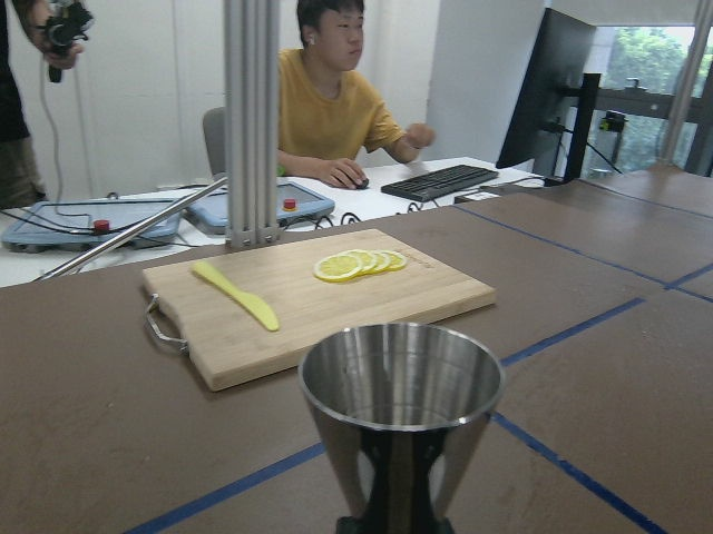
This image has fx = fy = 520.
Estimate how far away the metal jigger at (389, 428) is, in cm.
17.9
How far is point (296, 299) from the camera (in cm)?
54.4
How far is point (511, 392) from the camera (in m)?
0.441
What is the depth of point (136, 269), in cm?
62.6
